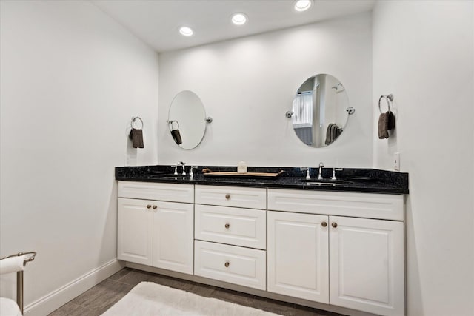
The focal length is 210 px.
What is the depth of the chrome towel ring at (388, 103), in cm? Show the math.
Edges: (384, 94), (384, 112)
Actual span: about 13.5 cm
Span in the image = 112 - 94 = 18 px
Distance = focal length * actual span / span in the image = 210 * 13.5 / 18 = 157.5 cm
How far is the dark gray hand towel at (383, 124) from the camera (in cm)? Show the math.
Edges: (382, 112), (383, 139)
Actual span: about 19.2 cm
Span in the image = sqrt((383 - 382)^2 + (139 - 112)^2) = 27 px
Distance = focal length * actual span / span in the image = 210 * 19.2 / 27 = 149.3 cm
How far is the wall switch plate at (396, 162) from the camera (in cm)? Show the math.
Edges: (396, 152), (396, 171)
Actual span: about 13.1 cm
Span in the image = 171 - 152 = 19 px
Distance = focal length * actual span / span in the image = 210 * 13.1 / 19 = 144.8 cm
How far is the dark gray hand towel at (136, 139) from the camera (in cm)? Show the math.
Edges: (136, 128), (136, 148)
Actual span: about 20.8 cm
Span in the image = 148 - 128 = 20 px
Distance = focal length * actual span / span in the image = 210 * 20.8 / 20 = 218.4 cm
